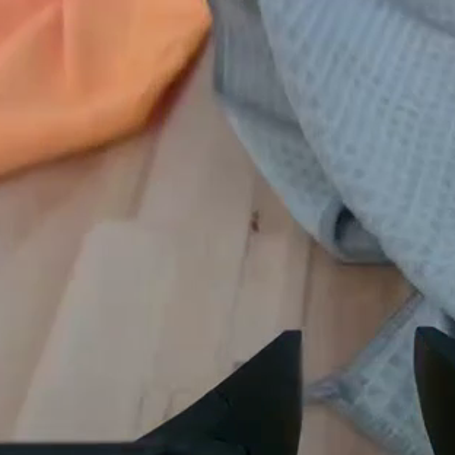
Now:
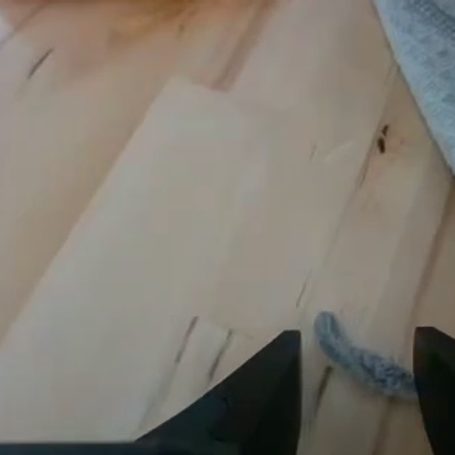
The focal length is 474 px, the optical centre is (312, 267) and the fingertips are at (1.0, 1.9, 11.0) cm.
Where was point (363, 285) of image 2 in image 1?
[261, 331]
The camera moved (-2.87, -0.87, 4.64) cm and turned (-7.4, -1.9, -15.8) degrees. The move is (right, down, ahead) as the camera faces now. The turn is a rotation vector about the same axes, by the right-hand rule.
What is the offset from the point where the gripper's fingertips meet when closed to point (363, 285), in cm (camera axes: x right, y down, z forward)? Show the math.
Same point in image 1: (261, 331)
Lens distortion: small
Without the rotation = (261, 331) rotated by (7.4, 1.9, 15.8) degrees = (270, 256)
Parallax in x = 270 − 363 = -93 px
Pixels from centre = 270 − 312 = -42 px
Depth = (focal length × move right − pixels from centre × move ahead) / parallax = (474 × (-2.87) − (-42) × 4.64) / (-93) = (-1360.38 − (-194.88)) / (-93) = -1165.5 / (-93) = 12.5 cm
Right of the camera = (x − centre x) × depth / focal length = (363 − 312) × 12.5 / 474 = 1.3 cm
Down from the camera = (y − centre y) × depth / focal length = (285 − 267) × 12.5 / 474 = 0.5 cm
Offset = (right, down, depth) − fingertips = (1.3, 0.5, 12.5) − (1.0, 1.9, 11.0) = (0.3, -1.4, 1.5) cm
Would closing now pinch that exact spot? no
